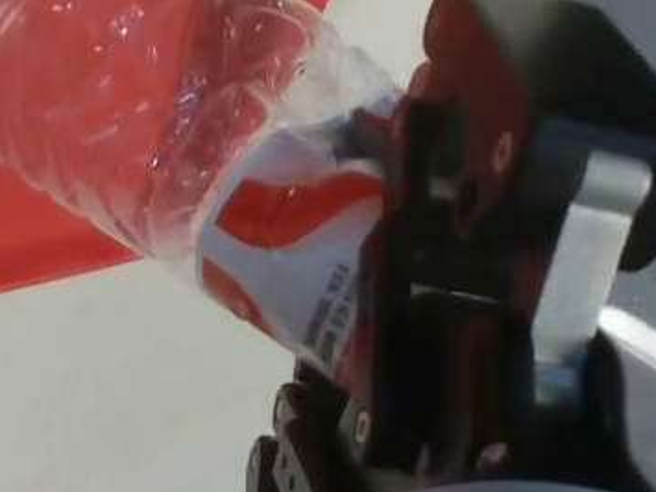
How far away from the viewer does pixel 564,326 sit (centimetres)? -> 15.3 cm
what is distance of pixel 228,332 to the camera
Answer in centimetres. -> 53.4 cm
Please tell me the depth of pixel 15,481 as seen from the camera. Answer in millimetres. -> 477 mm
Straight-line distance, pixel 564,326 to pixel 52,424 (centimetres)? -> 35.9 cm
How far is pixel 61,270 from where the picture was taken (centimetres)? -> 39.7 cm
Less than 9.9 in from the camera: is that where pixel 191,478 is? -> no
